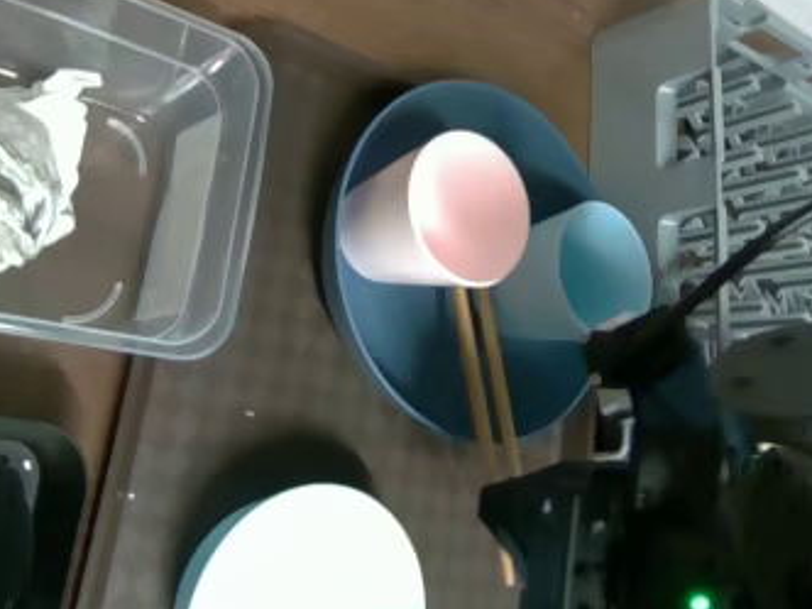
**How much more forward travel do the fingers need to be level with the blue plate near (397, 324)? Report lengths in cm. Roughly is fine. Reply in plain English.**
The along-axis distance from the fingertips to the blue plate near (397, 324) works out to 31 centimetres.

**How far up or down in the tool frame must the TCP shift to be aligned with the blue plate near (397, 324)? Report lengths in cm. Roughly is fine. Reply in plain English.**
The gripper's vertical error to the blue plate near (397, 324), expressed in its own frame, is 18 centimetres down.

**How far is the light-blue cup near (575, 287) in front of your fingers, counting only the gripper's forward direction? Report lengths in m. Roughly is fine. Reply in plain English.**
Looking down the gripper's axis, the fingertips are behind the light-blue cup near (575, 287) by 0.32 metres.

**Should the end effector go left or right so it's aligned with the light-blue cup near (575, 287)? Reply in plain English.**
The side of the gripper that the light-blue cup near (575, 287) is on is the right.

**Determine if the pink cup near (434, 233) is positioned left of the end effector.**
no

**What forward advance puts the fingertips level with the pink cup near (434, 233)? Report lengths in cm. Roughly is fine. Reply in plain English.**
Ignoring sideways offset, the pink cup near (434, 233) is ahead of the fingertips along the gripper's pointing direction by 26 centimetres.

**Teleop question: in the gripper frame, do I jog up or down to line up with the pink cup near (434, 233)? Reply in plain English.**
To aim directly at the pink cup near (434, 233), the end effector must shift, in its own frame, down.

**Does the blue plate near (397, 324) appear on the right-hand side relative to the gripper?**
yes

